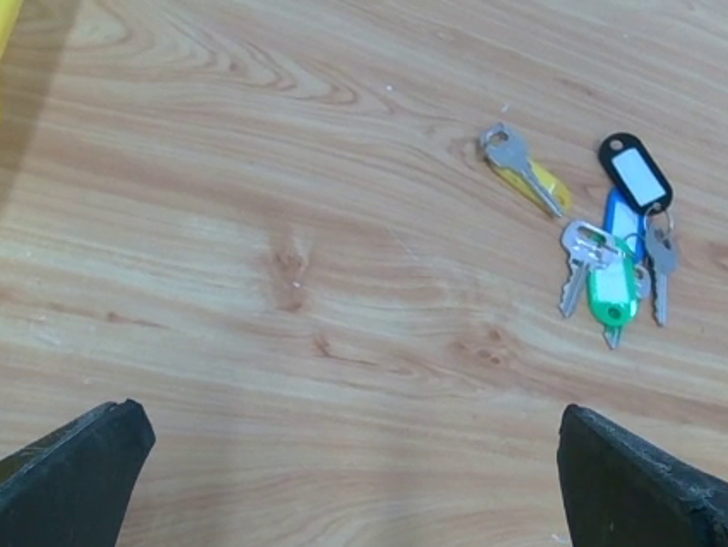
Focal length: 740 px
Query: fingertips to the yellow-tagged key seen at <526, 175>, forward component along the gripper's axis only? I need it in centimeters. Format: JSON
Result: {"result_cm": 19.7}
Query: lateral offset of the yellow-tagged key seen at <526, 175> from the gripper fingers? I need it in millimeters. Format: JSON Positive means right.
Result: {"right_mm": 84}
